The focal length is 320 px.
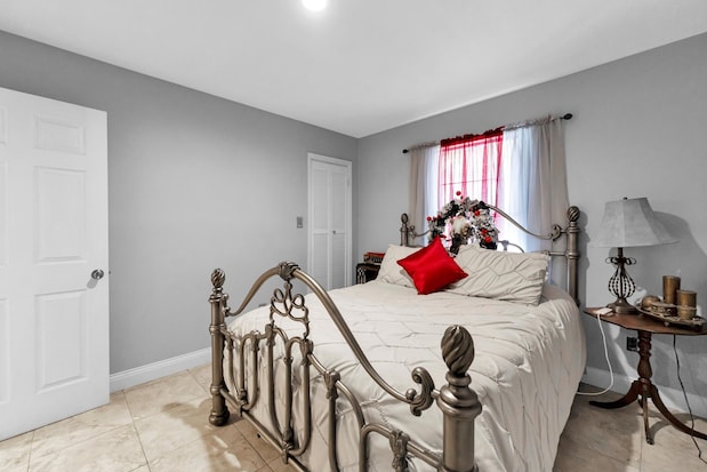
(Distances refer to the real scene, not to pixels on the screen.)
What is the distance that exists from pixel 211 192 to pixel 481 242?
2.59 m

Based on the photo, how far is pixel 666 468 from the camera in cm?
165

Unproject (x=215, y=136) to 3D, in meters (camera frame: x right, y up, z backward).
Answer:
(-1.32, 0.95, -3.03)

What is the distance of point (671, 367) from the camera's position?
2.23 metres

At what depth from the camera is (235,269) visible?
10.4 ft

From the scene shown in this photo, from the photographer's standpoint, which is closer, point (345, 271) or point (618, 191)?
point (618, 191)

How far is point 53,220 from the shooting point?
2.08m

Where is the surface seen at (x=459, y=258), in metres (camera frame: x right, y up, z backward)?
(0.93, -0.20, -2.78)

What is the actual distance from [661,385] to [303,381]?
8.58 feet

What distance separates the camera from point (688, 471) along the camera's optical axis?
1630 millimetres

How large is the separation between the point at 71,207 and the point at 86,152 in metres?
0.39

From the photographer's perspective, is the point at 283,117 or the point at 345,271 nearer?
the point at 283,117

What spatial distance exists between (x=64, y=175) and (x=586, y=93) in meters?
3.90

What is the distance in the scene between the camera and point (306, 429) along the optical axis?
129cm

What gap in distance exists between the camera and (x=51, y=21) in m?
1.94

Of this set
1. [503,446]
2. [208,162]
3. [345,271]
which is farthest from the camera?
[345,271]

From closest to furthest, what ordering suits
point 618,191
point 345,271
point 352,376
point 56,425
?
point 352,376, point 56,425, point 618,191, point 345,271

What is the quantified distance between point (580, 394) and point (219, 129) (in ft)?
12.5

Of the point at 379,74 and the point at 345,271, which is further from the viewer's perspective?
the point at 345,271

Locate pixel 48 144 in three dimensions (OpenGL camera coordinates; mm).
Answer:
(-1988, 596, -2060)

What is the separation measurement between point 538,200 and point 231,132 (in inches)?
116

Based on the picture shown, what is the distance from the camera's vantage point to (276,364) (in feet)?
5.10

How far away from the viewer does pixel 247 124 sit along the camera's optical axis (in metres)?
3.26
